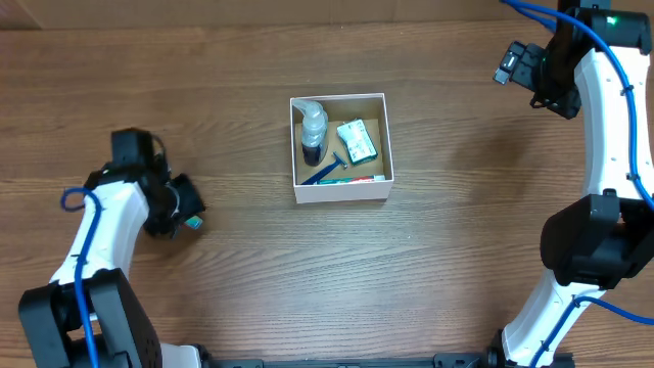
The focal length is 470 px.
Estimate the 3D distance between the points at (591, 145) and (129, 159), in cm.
59.9
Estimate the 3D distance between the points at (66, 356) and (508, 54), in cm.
70.7
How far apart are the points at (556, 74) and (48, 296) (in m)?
0.659
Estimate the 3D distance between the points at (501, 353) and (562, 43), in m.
0.441
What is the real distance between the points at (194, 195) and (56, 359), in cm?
38.4
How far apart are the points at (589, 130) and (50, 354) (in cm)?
59.6
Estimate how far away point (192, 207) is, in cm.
77.7
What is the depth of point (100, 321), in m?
0.425
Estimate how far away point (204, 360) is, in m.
0.695
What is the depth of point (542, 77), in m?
0.677
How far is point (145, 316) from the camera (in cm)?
47.4
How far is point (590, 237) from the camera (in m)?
0.477
